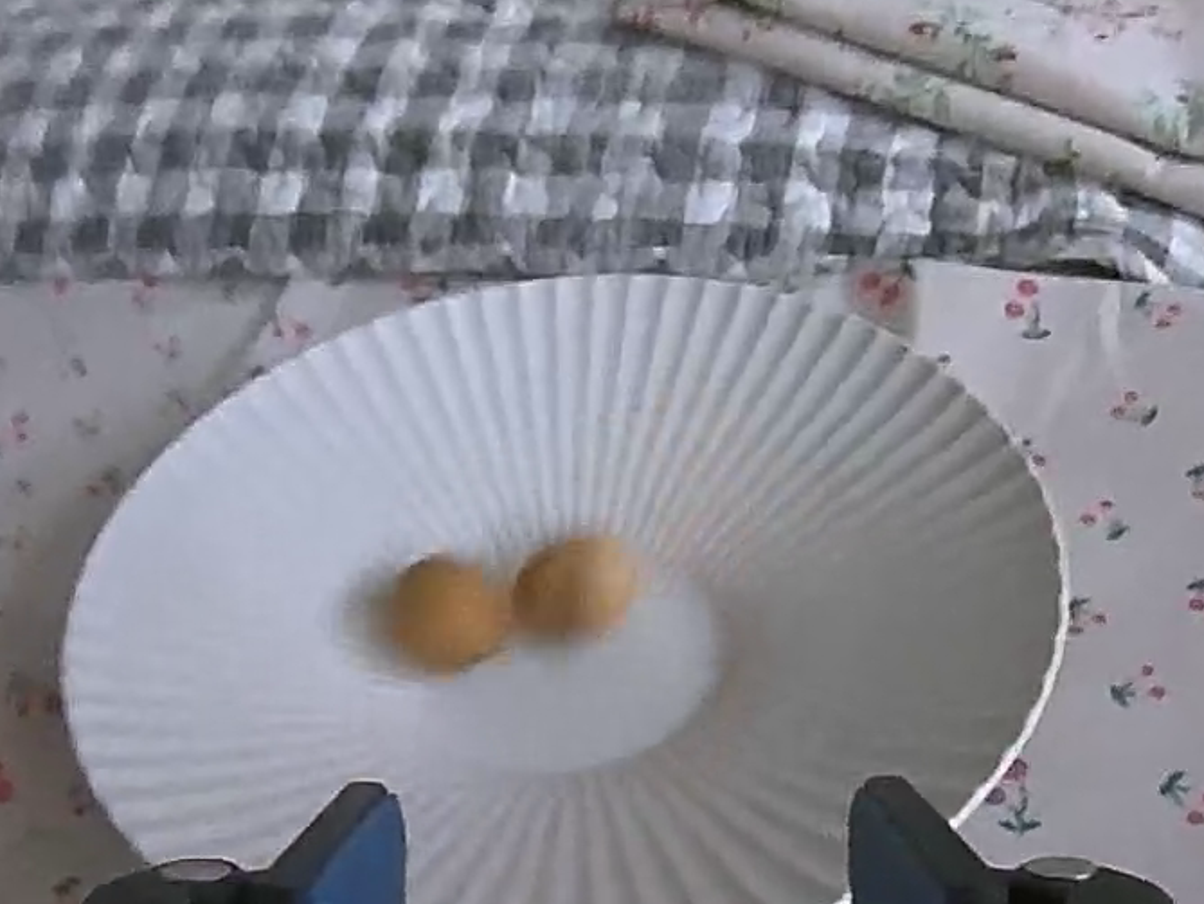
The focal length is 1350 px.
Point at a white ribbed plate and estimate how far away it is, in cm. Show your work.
Position in the image: (630, 805)
Endpoints: (64, 698), (1064, 569)
Span in the image = sqrt((1064 - 64)^2 + (698 - 569)^2) = 1008 px
True span: about 20.9 cm
Distance from the camera = focal length * true span / span in the image = 1350 * 20.9 / 1008 = 28.0 cm
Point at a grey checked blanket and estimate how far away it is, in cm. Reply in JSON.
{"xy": [301, 51], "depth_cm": 48.6}
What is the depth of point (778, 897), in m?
0.22
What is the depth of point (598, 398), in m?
0.35
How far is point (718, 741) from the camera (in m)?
0.28
